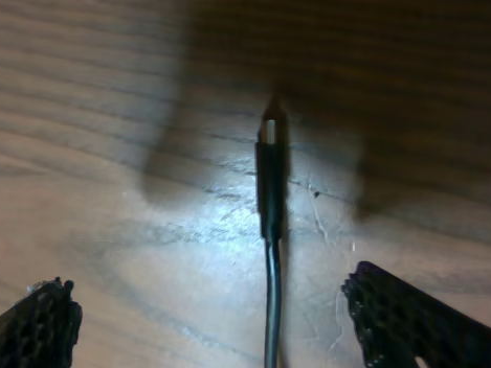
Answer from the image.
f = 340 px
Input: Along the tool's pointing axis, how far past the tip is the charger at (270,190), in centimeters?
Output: Approx. 2.1 centimeters.
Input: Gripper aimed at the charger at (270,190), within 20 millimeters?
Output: Nope.
